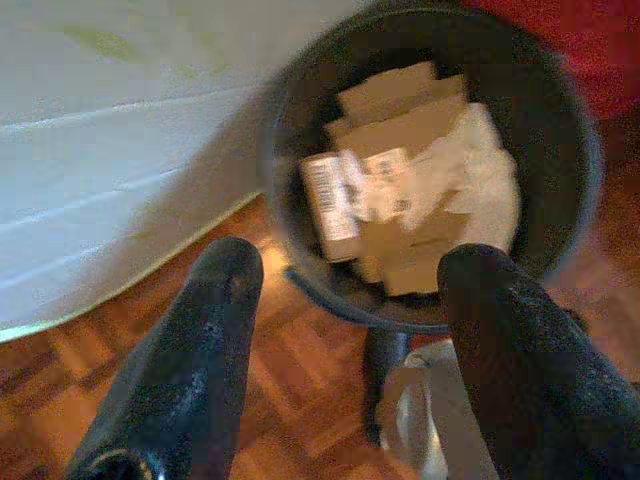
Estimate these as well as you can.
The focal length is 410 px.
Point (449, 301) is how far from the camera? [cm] 10.1 cm.
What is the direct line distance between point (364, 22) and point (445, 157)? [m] 0.183 m.
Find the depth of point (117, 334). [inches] 25.6 in.
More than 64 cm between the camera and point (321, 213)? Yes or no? No.
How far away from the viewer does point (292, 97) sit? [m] 0.370 m.
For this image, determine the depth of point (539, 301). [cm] 7.2 cm.
